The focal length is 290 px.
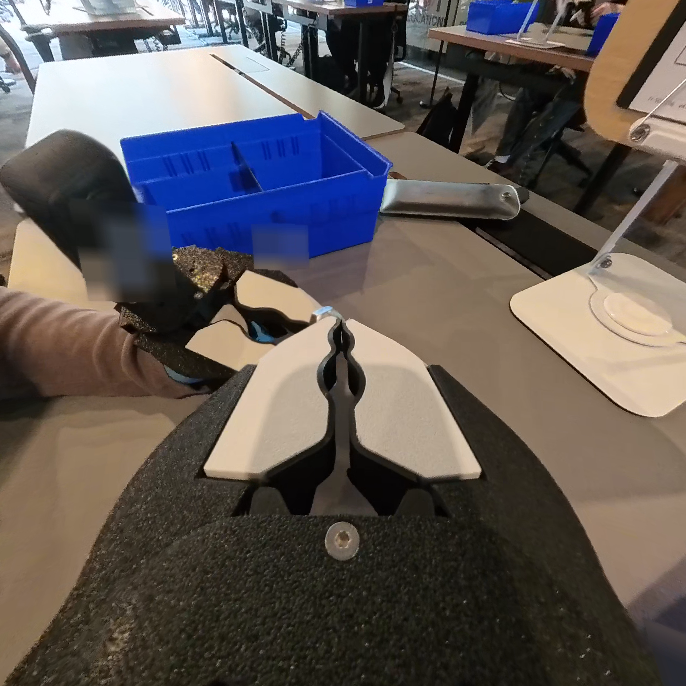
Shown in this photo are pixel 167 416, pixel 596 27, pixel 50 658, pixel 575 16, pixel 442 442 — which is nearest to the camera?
pixel 50 658

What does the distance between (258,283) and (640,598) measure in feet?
1.049

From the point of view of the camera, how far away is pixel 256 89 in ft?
2.802

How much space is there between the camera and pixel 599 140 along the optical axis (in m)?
2.639

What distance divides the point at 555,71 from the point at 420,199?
1572 mm

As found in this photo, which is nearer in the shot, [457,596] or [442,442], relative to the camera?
[457,596]

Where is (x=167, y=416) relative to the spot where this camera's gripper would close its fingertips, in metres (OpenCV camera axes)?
(-0.154, 0.075, 0.111)

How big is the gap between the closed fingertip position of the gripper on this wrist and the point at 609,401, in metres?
0.281

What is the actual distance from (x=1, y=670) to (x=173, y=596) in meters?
0.254

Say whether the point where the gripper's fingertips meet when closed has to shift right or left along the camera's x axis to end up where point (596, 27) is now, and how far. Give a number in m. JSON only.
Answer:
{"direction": "right", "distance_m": 1.034}

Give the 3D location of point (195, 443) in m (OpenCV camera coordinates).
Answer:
(-0.035, 0.024, 0.069)

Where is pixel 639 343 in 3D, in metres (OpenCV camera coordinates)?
(0.306, 0.001, 0.297)

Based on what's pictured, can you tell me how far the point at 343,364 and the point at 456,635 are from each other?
25.0 cm

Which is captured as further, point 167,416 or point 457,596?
point 167,416

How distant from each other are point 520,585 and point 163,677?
50 millimetres

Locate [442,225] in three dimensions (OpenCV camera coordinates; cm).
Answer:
(15.0, -17.7, 43.5)

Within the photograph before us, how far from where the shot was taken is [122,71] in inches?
38.66

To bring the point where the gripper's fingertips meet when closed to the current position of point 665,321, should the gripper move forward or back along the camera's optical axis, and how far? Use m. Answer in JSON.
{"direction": "forward", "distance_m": 0.163}

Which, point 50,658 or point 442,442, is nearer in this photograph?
point 50,658

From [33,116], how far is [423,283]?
1.045 meters

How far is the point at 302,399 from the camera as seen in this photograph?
0.082 m

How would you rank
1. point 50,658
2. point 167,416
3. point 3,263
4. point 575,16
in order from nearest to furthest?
point 50,658
point 167,416
point 575,16
point 3,263

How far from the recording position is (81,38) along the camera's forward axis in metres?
1.830

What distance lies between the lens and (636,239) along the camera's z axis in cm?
168.1

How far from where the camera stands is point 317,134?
0.454 m

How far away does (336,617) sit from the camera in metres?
0.041

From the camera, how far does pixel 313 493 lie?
218 millimetres
